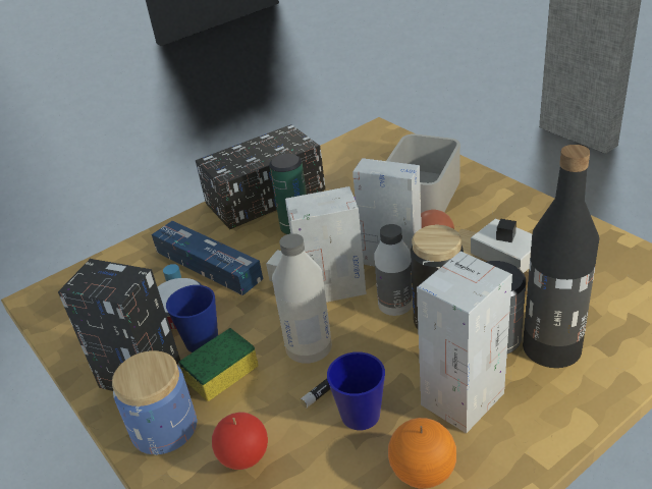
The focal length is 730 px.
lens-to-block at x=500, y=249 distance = 1028 millimeters
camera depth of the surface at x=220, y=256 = 1144 millimeters
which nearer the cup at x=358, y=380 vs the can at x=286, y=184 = The cup
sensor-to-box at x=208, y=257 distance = 1145 millimeters
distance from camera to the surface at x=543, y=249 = 846 millimeters
